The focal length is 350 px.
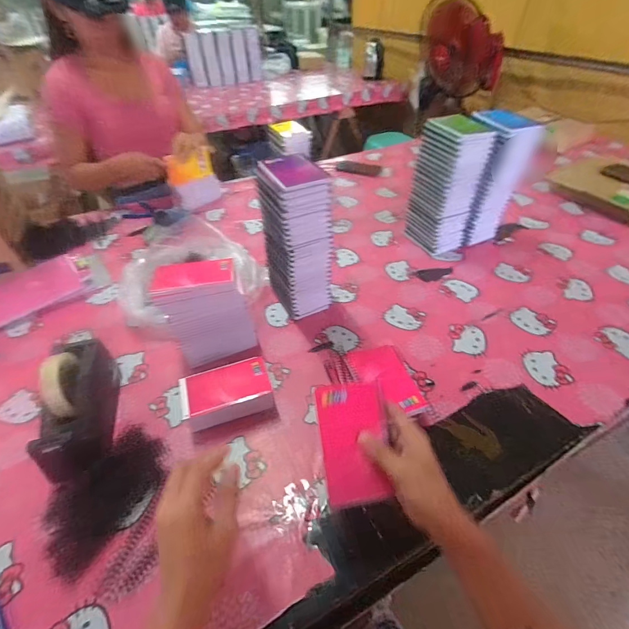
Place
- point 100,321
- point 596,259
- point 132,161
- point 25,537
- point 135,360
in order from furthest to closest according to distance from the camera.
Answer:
point 132,161 > point 596,259 > point 100,321 > point 135,360 > point 25,537

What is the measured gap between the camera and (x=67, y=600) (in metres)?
0.408

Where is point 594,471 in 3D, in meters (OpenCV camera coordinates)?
(1.102, 0.620, 1.343)

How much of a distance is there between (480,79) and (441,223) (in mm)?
1669

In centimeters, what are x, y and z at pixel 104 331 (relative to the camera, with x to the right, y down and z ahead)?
(-46.7, 3.9, 77.7)

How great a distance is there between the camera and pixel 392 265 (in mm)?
895

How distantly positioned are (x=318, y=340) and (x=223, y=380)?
21.0cm

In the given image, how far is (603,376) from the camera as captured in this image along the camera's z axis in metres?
0.640

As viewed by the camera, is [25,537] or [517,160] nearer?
[25,537]

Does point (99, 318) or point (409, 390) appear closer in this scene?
point (409, 390)

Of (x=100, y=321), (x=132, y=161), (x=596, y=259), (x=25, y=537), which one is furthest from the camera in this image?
(x=132, y=161)

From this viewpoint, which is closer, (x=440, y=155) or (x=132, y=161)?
(x=440, y=155)

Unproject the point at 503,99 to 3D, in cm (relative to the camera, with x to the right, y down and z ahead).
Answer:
(99.3, -112.4, 187.7)

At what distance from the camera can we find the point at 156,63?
1.117 metres

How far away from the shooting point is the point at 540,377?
0.635m

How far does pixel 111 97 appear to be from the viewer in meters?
1.106

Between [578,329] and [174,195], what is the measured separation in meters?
1.154

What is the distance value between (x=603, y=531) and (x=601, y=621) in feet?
0.916

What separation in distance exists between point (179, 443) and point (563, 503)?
56.75 inches

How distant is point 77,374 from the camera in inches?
21.25

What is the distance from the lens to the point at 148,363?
679 millimetres

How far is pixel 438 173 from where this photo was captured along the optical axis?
0.812 metres

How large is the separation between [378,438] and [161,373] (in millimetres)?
454
